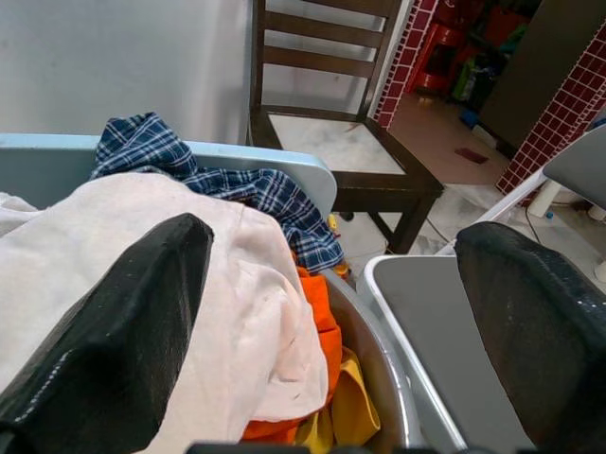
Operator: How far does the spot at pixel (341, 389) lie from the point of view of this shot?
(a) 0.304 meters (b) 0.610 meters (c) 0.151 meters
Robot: a
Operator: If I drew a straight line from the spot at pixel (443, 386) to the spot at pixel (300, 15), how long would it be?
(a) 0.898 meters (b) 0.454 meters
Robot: a
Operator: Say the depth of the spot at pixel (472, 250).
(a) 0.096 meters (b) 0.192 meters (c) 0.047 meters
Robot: a
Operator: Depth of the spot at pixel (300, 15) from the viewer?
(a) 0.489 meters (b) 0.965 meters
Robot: b
